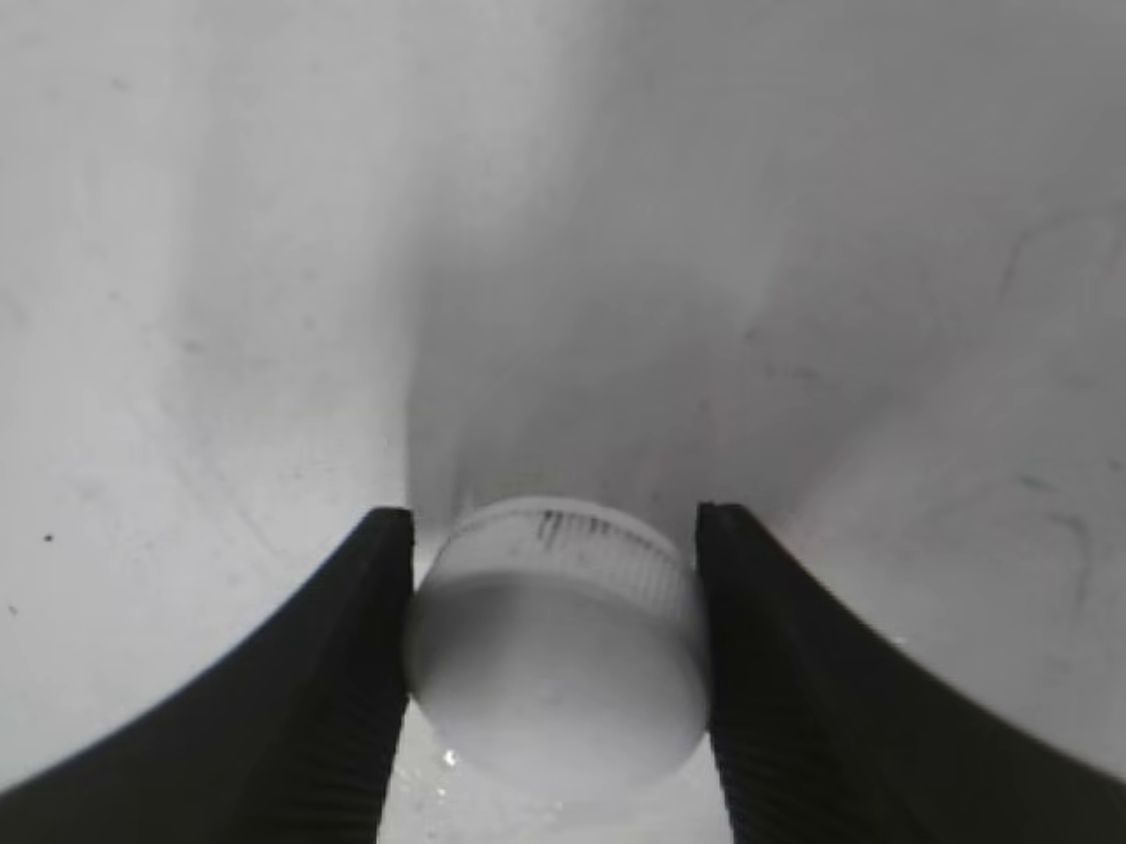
Is the breadth of the cap smaller than 0.017 m? Answer: no
